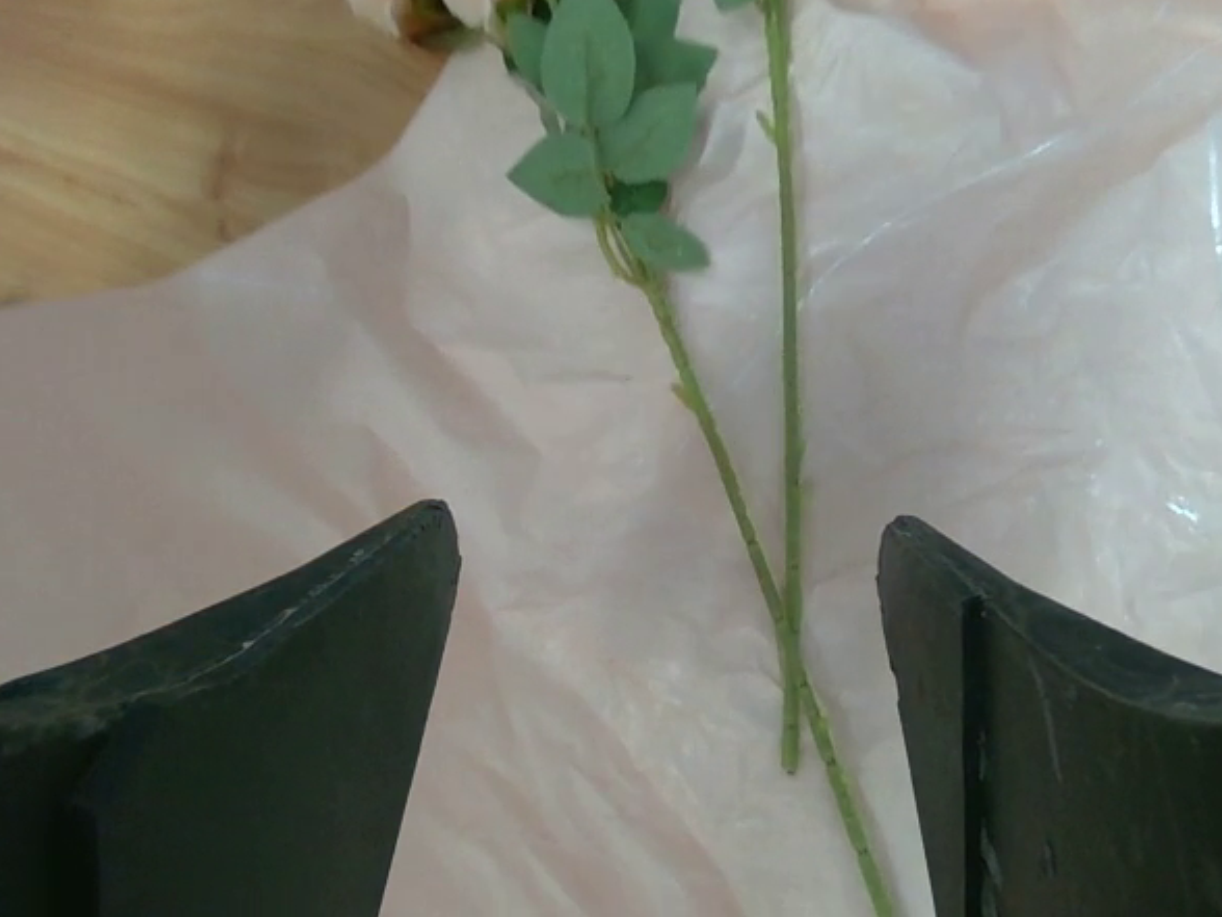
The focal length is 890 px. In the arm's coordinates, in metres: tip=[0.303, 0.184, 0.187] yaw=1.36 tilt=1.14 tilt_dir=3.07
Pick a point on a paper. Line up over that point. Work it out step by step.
Paper: pixel (1202, 156)
Where the gripper would land: (829, 582)
Error right in the image ~ 0.131 m
Error up in the image ~ 0.135 m
Image right, in the arm's axes = (cos(yaw), sin(yaw)) = (cos(1.36), sin(1.36)) = (0.209, 0.978)
Image up, in the arm's axes = (-sin(yaw), cos(yaw)) = (-0.978, 0.209)
Move = error right * image right + error up * image up = 0.131 * (0.209, 0.978) + 0.135 * (-0.978, 0.209) = (-0.105, 0.156) m
Target = tip + move = (0.303, 0.184) + (-0.105, 0.156) = (0.198, 0.340) m
Length of the move = sqrt((-0.105)**2 + 0.156**2) = 0.188 m
Lined up before the move (within 0.02 m)? 0.188 >= 0.02, so no
